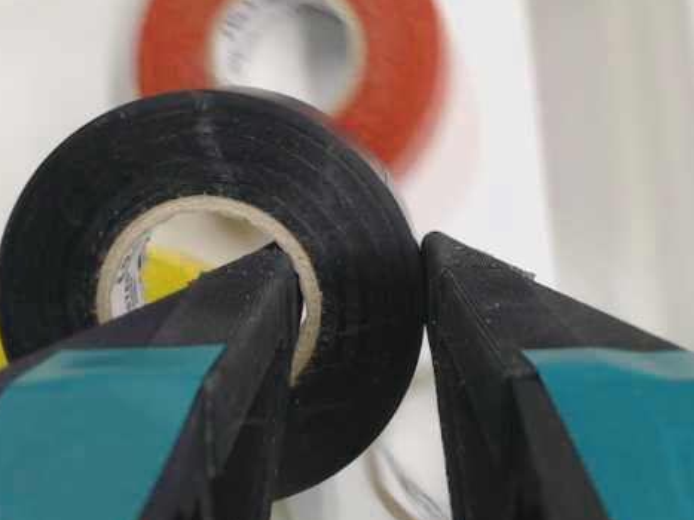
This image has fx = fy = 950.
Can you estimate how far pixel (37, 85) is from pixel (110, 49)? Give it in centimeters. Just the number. 2.2
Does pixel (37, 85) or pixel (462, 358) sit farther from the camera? pixel (37, 85)
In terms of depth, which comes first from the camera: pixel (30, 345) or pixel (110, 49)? pixel (30, 345)
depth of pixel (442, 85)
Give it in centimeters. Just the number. 21.9
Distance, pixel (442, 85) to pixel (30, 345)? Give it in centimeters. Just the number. 11.5
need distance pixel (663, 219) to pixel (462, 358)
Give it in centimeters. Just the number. 9.7
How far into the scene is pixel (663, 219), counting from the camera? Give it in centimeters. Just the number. 19.8
